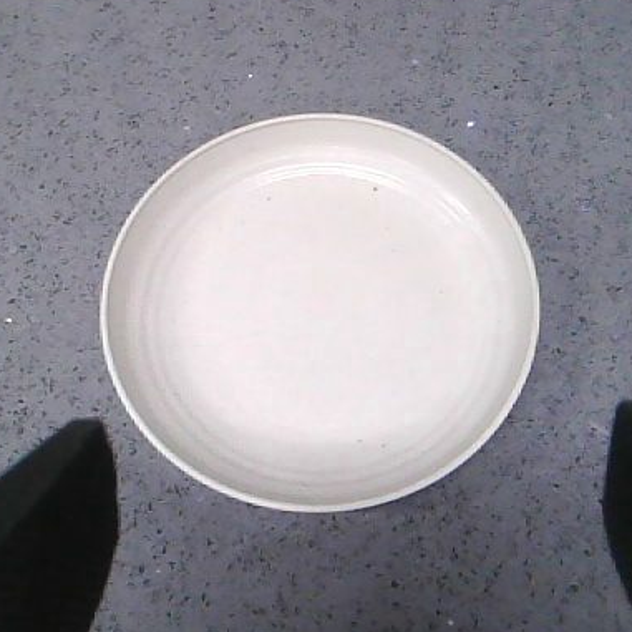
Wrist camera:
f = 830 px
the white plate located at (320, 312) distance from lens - 38.3 centimetres
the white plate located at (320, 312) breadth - 19.0 centimetres
